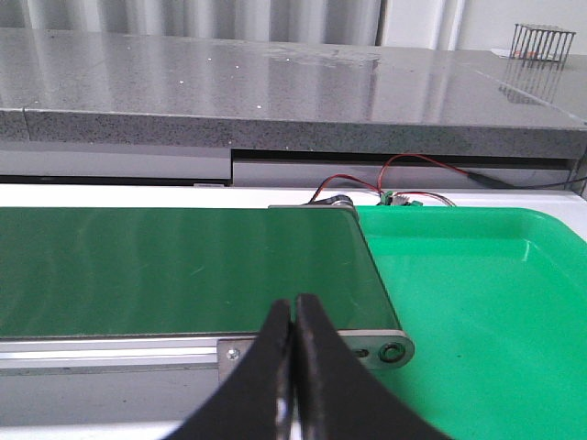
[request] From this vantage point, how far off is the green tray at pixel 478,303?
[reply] The depth is 36.6 centimetres.
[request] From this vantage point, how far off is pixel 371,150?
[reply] The depth is 50.3 centimetres.
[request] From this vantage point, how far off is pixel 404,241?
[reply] The depth is 44.0 centimetres.
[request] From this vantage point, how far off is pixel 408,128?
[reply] The depth is 49.4 centimetres.
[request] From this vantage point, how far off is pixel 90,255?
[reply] The depth is 30.1 centimetres.
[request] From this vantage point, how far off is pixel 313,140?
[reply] The depth is 49.3 centimetres.
